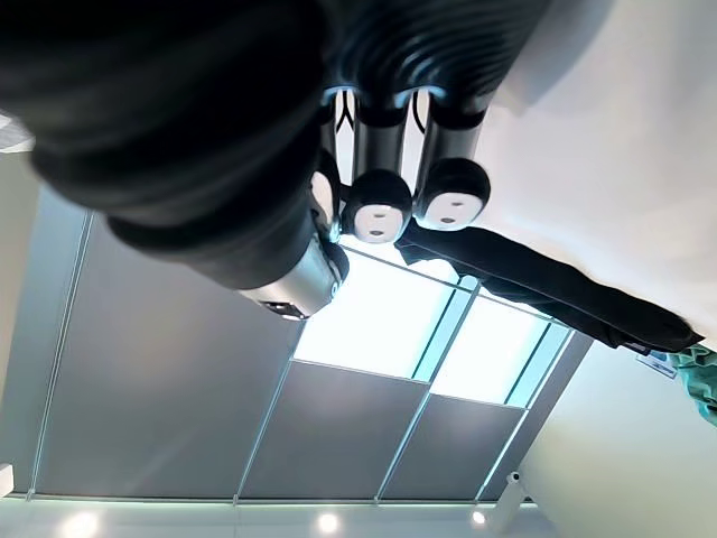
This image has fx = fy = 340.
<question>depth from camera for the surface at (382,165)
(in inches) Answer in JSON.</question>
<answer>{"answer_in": 4}</answer>
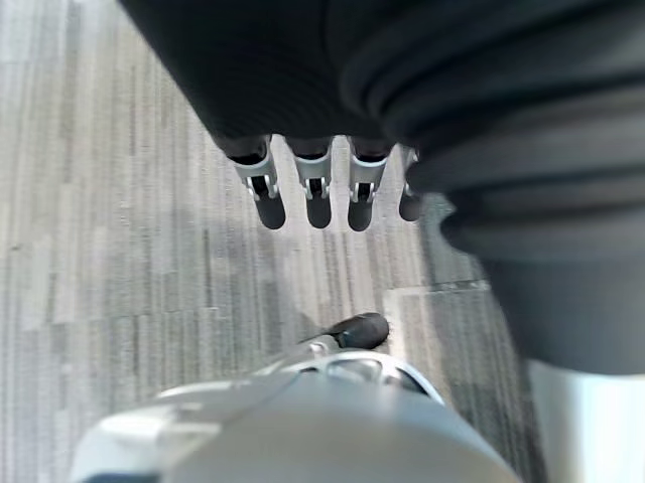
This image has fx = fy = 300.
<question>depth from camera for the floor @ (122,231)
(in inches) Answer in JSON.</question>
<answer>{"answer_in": 23}</answer>
